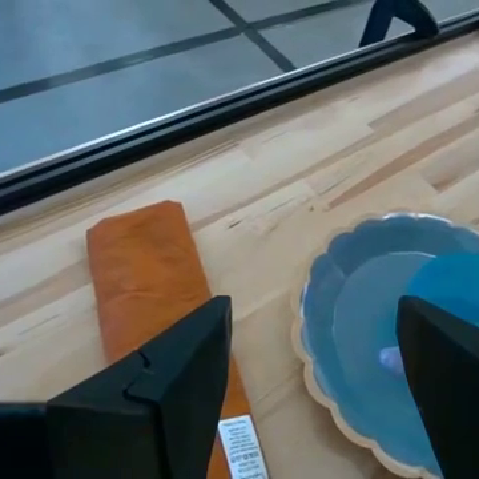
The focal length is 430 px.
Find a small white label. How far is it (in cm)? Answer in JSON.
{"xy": [244, 443], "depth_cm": 25.8}
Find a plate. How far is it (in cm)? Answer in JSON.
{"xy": [365, 272], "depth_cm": 36.0}
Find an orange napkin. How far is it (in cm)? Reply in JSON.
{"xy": [152, 288], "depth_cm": 30.7}
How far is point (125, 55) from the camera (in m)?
2.051
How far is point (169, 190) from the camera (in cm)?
38.7
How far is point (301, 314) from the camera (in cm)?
32.9
